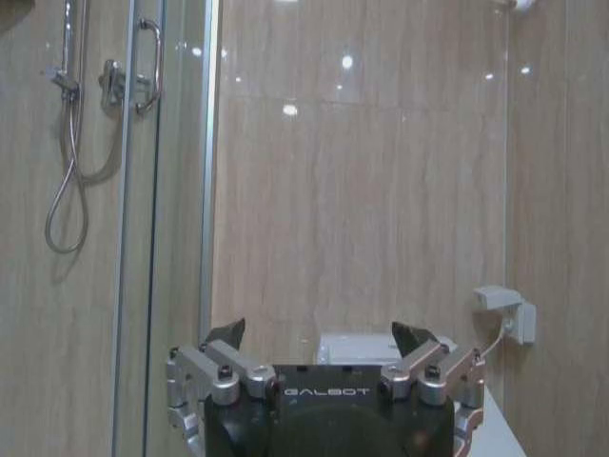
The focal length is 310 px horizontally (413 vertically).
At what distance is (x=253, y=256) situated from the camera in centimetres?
107.3

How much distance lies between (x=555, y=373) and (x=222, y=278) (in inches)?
41.10

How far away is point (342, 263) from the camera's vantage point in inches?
42.75

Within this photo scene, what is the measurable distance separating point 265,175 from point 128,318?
1.859ft

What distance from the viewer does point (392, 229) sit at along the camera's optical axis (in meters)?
1.09

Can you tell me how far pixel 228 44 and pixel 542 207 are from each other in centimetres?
109.8

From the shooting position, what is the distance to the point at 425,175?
43.43 inches

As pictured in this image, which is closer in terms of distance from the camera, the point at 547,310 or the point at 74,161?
the point at 547,310

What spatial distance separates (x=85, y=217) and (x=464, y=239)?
1308mm

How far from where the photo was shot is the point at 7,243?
1.01 meters

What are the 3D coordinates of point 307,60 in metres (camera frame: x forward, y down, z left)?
(1.092, -0.457, 0.007)

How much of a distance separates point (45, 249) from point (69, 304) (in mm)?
158

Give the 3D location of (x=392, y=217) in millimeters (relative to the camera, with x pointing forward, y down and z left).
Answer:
(1096, -42, -292)

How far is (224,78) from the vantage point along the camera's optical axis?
107.8 centimetres

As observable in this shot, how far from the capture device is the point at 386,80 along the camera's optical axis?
3.618ft

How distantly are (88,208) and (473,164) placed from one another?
1338 mm

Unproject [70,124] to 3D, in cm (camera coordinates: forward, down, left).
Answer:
(103.0, -27.4, 79.9)

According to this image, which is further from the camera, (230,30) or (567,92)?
(230,30)

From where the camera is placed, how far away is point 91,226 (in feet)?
3.39

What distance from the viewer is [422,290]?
43.14 inches
